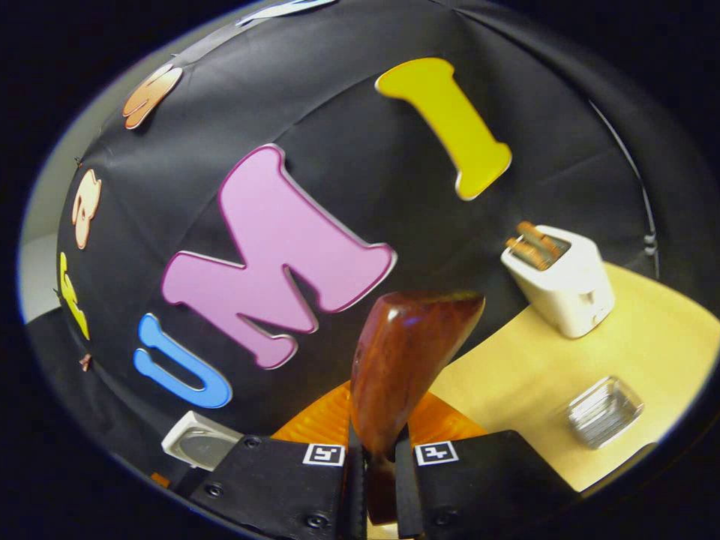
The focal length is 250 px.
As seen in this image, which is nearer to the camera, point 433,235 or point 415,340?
point 415,340

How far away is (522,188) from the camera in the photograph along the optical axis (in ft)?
1.24

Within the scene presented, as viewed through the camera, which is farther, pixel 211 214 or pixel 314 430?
pixel 211 214

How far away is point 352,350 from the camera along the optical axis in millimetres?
433

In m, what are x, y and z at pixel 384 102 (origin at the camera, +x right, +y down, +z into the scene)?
(0.033, -0.284, 0.275)

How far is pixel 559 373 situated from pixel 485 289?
0.25 metres

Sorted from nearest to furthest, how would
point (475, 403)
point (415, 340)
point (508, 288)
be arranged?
point (415, 340), point (475, 403), point (508, 288)

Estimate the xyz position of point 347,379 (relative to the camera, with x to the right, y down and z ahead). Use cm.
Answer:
(-2.8, 26.6, 47.1)

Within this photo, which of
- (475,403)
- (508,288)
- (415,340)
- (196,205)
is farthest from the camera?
(508,288)

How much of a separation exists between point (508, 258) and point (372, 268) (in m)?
0.28

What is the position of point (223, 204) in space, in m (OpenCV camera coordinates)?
(-0.205, -0.112, 0.306)

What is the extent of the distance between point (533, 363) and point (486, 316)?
16.5cm

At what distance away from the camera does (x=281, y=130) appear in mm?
281

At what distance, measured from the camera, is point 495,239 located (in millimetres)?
404

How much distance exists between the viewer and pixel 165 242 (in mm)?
320

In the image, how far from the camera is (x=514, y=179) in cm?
36.9

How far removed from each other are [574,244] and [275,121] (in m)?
0.52

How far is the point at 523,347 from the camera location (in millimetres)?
392

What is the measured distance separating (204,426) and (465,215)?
2.705ft

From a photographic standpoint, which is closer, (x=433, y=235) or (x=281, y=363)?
(x=433, y=235)

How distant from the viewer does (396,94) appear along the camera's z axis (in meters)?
0.27

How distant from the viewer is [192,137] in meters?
0.27

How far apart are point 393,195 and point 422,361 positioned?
313mm
